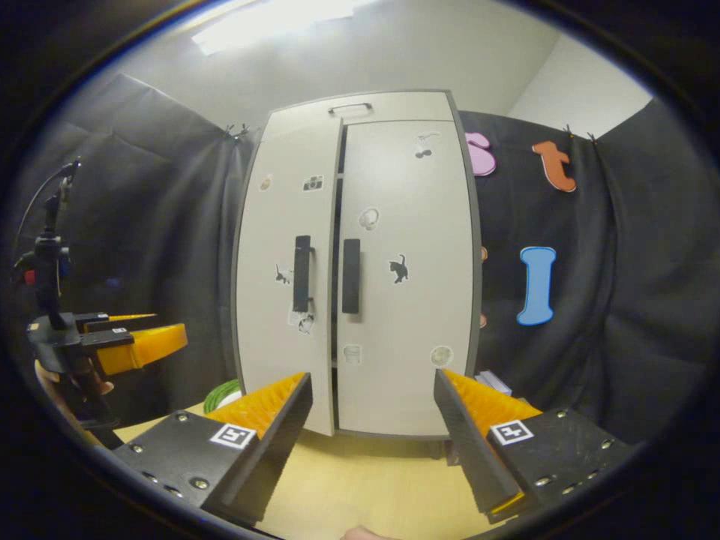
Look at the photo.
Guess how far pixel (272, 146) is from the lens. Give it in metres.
about 0.521 metres

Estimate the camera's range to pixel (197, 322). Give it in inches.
about 31.0 inches

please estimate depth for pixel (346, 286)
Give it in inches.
about 17.2 inches

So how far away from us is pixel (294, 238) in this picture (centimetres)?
about 46.8 centimetres

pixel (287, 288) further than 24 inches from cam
no

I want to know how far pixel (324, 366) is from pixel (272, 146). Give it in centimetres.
about 60.4 centimetres

